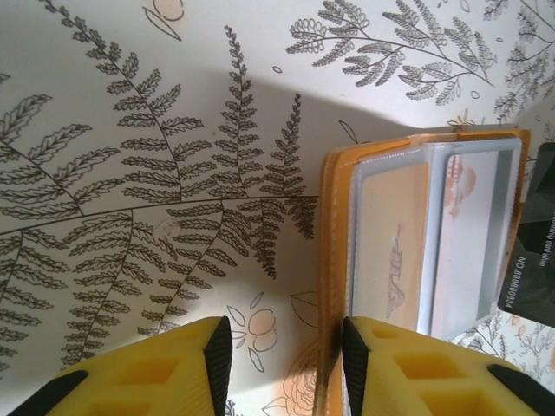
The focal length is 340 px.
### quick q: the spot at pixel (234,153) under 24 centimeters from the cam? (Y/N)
Y

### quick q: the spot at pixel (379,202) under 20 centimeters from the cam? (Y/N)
Y

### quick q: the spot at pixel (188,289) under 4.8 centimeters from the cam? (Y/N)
N

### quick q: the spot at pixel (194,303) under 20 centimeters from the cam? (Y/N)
Y

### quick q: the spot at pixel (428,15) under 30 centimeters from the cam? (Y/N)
Y

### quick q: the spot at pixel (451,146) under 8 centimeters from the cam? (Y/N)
N

